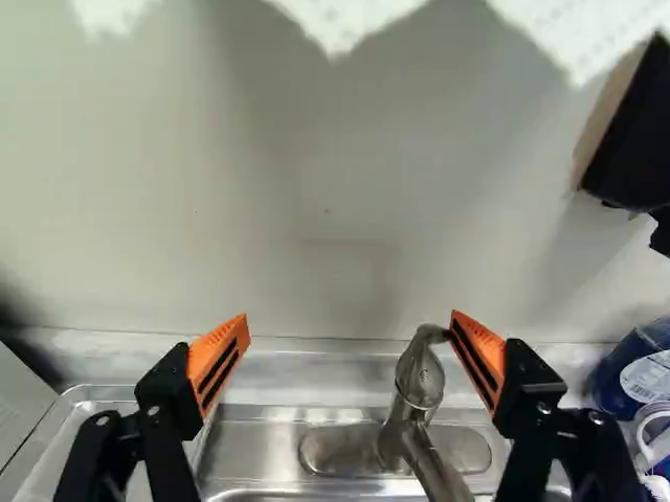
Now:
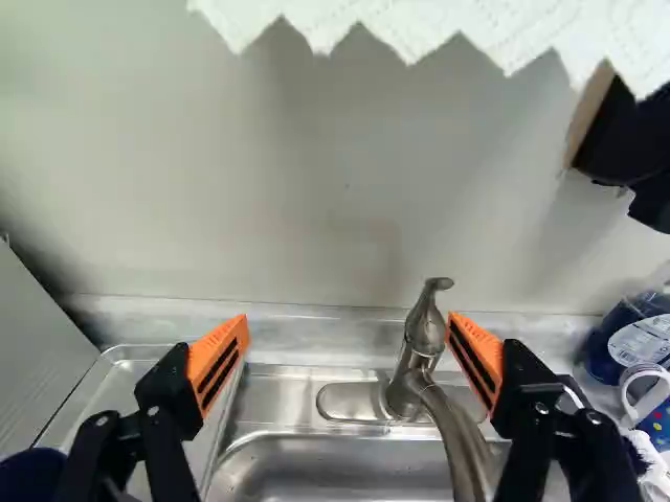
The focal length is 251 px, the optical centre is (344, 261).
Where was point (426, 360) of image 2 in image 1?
[421, 412]
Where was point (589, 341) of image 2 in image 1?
[599, 373]
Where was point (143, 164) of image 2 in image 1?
[94, 188]
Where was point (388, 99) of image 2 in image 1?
[372, 114]
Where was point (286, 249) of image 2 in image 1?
[263, 279]
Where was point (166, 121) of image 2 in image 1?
[116, 140]
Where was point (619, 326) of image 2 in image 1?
[632, 358]
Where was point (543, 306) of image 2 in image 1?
[549, 335]
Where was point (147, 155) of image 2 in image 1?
[96, 178]
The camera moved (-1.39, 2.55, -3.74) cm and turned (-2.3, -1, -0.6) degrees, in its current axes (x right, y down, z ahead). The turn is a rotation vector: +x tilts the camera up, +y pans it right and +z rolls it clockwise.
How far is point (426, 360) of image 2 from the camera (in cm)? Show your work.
Same point in image 1: (421, 412)
Lens distortion: small
Corrected for the turn = (421, 412) rotated by (2.3, 1, 0.6) degrees = (422, 400)
Shift in y = 400 − 360 = 40 px
Pixels from centre = 400 − 261 = 139 px
Depth = (focal length × move down − pixels from centre × move ahead) ÷ shift = (251 × 2.55 − 139 × (-3.74)) ÷ 40 = (640.05 − (-519.86)) ÷ 40 = 1159.91 ÷ 40 = 29.0 cm
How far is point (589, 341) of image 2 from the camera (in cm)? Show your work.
Same point in image 1: (599, 373)
Lens distortion: too large to triangulate
Depth ≈ 41.3 cm
